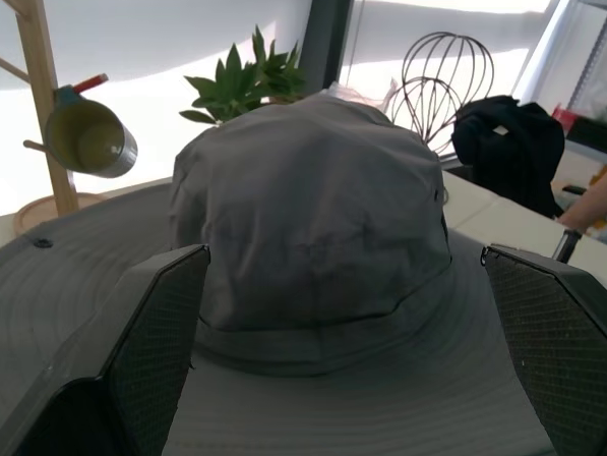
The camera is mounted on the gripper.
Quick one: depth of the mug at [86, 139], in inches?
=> Roughly 18.0 in from the viewpoint.
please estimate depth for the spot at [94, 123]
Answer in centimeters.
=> It's 45.6 cm away.
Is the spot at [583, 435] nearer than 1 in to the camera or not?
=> no
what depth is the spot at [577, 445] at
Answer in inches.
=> Roughly 2.7 in.
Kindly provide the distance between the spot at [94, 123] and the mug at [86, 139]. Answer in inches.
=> Looks like 0.8 in.
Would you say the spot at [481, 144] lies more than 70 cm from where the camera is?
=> yes
